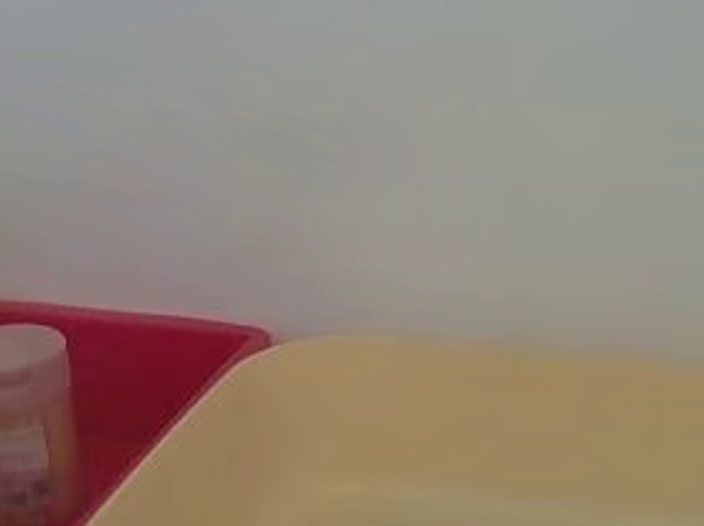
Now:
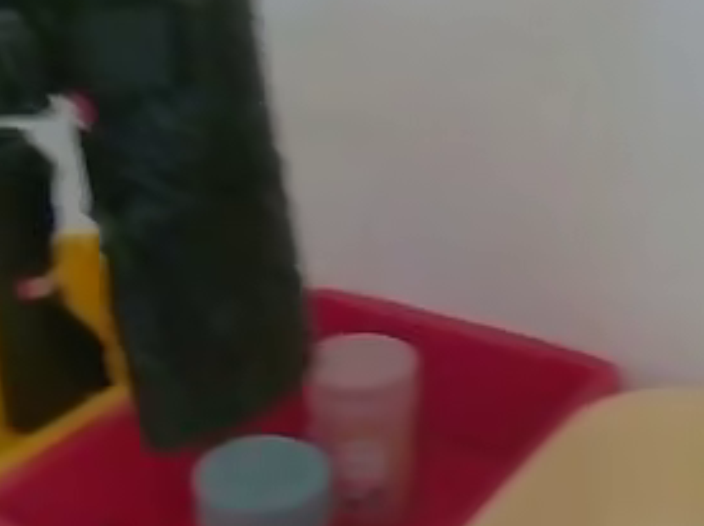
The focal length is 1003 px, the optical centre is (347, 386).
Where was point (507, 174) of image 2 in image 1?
[135, 155]
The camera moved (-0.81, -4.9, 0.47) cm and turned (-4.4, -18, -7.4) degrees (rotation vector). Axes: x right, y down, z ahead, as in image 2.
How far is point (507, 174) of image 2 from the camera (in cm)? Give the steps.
Match in image 1: (135, 155)
Lens distortion: small
Corrected for the turn = (135, 155) rotated by (4.4, 18, 7.4) degrees = (489, 70)
Parallax in y = 70 - 174 = -104 px
Pixels from centre = 70 - 386 = -316 px
Depth = (focal length * move down - pixels from centre * move ahead) / parallax = (1003 * (-4.9) - (-316) * 0.47) / (-104) = (-4914.7 - (-148.52)) / (-104) = -4766.18 / (-104) = 45.8 cm
